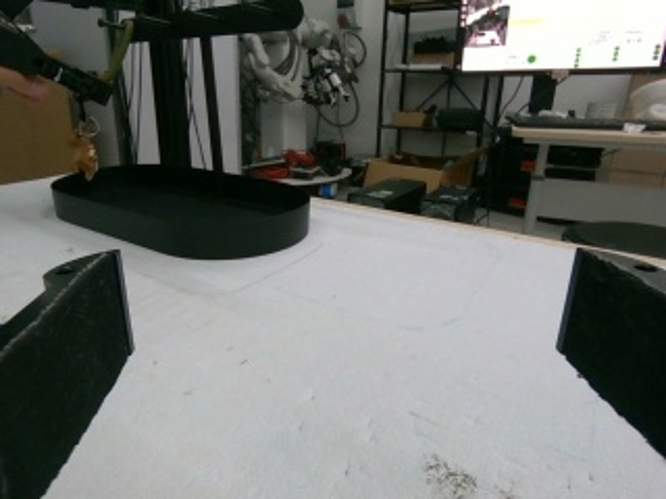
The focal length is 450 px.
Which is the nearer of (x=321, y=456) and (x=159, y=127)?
(x=321, y=456)

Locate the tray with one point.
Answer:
[182, 213]

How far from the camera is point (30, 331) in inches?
2.22

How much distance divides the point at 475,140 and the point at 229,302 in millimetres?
3064

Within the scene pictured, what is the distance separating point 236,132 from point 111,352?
259.7 cm

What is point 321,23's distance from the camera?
311.0cm

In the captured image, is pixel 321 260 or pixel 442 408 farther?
pixel 321 260

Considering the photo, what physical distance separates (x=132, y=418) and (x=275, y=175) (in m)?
3.00

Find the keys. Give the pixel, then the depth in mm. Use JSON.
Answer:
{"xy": [84, 152], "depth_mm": 461}

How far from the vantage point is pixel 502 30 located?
1.59 metres

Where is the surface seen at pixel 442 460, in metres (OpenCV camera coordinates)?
(0.040, 0.077, 0.169)

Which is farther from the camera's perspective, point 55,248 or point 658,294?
point 55,248

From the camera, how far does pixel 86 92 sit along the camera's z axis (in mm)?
445

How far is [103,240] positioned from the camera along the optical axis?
376 millimetres

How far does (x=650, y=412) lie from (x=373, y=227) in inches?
14.16

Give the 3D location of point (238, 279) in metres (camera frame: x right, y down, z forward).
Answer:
(-0.067, 0.021, 0.312)

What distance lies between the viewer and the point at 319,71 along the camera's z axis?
3.06 m

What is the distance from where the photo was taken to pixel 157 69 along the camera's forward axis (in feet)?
4.78

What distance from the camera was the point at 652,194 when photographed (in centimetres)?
167.1
